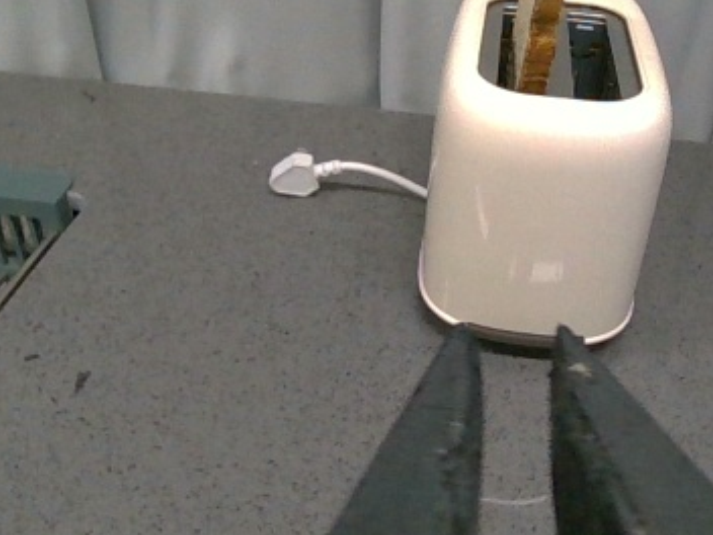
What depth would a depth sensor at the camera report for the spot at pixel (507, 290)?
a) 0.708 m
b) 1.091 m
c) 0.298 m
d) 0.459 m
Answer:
d
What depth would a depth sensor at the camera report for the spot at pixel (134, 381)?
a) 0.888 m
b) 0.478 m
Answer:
b
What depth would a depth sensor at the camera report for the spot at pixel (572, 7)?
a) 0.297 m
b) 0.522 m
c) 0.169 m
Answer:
b
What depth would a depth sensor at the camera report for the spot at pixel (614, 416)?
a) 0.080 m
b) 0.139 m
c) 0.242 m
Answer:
a
